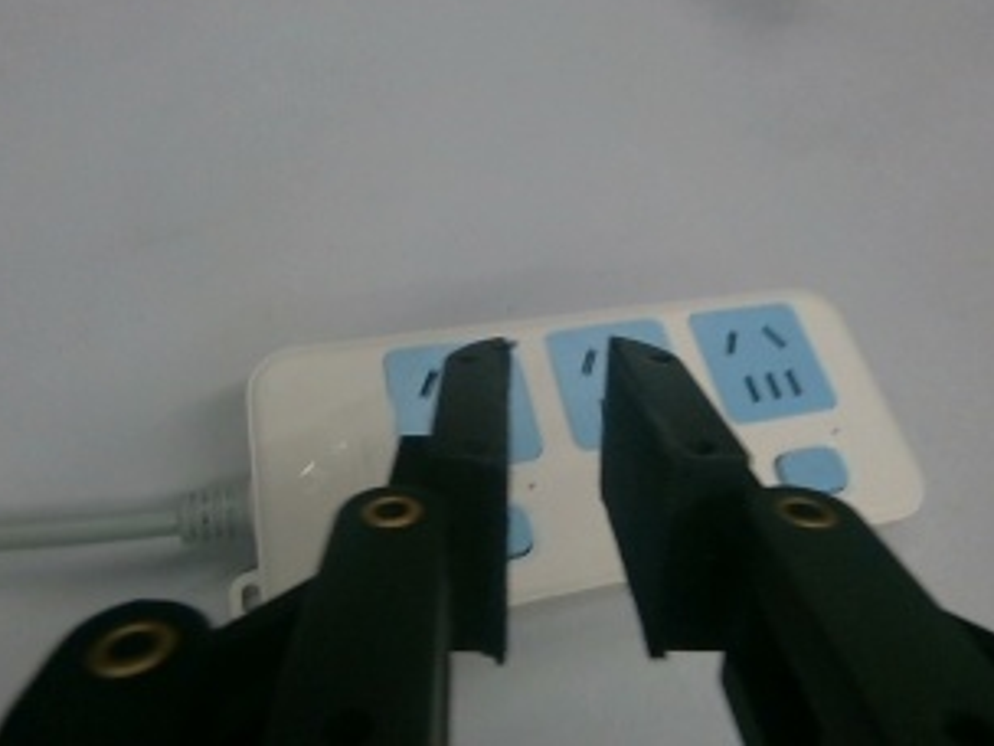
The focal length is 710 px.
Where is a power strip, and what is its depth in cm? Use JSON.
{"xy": [341, 394], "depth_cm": 17.1}
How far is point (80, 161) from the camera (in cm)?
23.3
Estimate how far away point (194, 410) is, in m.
0.198
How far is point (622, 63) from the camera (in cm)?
29.4
